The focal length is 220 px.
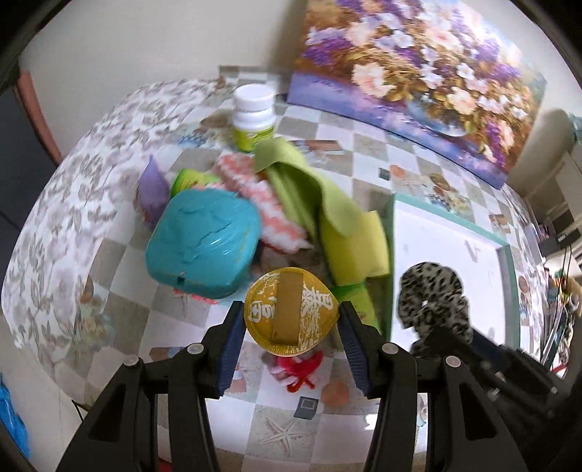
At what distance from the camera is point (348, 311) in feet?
0.354

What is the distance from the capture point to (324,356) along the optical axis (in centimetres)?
20.6

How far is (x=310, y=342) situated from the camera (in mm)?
109

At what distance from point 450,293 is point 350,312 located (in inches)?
3.13

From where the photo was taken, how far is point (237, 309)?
11.1 centimetres

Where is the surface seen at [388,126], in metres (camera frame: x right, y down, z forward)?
(0.203, -0.255, 0.378)

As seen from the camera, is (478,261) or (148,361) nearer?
(148,361)

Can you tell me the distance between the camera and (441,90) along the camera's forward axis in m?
0.284

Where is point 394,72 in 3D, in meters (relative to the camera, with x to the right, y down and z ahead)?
(0.199, -0.339, 0.289)

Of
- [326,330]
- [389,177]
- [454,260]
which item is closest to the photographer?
[326,330]

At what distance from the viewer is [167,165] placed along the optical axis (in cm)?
28.7

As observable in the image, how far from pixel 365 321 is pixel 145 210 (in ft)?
0.834

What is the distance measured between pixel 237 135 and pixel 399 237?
25.5 cm

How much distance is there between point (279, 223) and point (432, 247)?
234mm

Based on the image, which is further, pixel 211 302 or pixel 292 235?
pixel 211 302

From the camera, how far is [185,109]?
0.355 metres

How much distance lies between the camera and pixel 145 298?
0.675 feet
